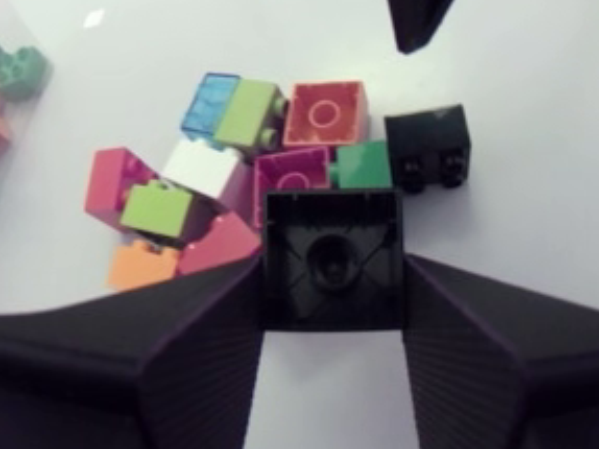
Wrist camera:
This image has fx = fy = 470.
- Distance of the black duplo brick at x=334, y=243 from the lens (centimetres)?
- Somewhere near 10.4 centimetres.
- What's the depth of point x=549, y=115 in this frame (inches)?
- About 7.4 inches from the camera.
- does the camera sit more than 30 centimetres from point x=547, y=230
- no
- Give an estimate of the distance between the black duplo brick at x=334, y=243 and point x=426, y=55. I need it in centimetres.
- approx 15.2 centimetres
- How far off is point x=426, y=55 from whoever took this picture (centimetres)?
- Estimated at 21.7 centimetres.
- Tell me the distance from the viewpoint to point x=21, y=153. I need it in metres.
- About 0.278 metres from the camera.
